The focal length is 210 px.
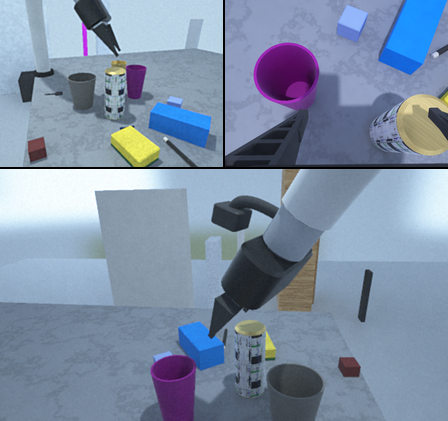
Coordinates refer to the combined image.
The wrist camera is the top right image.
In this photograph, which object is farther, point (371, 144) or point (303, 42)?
point (303, 42)

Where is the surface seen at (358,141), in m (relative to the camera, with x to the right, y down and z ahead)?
(0.031, 0.084, 0.300)

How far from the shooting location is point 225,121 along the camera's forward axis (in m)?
0.302

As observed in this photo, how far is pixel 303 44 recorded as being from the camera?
1.121ft

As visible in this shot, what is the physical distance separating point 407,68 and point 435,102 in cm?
14.1

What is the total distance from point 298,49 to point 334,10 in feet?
0.542

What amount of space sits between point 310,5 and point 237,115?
0.715ft

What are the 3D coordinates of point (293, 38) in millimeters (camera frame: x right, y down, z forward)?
(-72, -75, 344)

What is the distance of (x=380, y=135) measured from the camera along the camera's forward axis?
240mm

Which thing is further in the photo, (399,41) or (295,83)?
(295,83)

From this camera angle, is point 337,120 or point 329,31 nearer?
point 337,120

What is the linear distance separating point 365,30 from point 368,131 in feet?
0.557

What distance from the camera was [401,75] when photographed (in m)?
0.331

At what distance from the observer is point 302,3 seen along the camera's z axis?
365 millimetres

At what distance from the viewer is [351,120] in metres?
0.308

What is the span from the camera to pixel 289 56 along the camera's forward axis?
0.248 meters

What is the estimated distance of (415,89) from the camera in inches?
12.81
